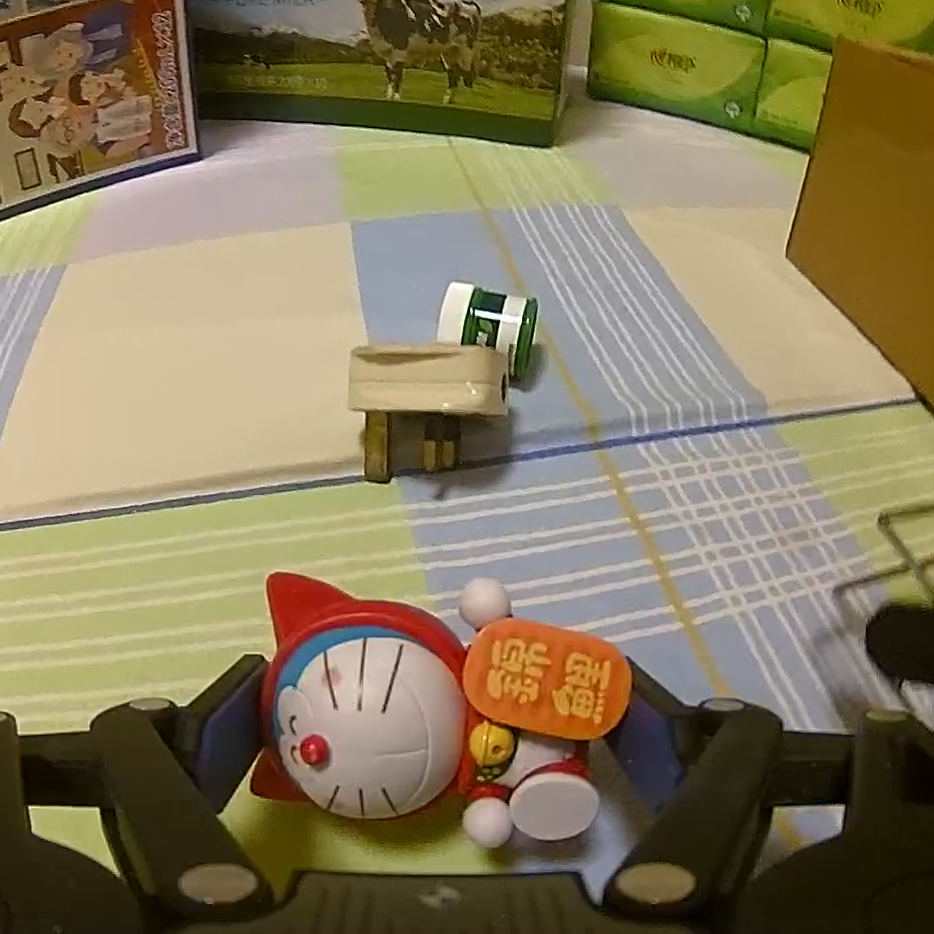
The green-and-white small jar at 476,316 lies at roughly 0.262 metres from the camera.
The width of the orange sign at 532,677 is 0.020 metres.
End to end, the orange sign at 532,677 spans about 0.030 metres.
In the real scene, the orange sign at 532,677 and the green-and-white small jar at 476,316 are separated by 0.163 metres, point to point.
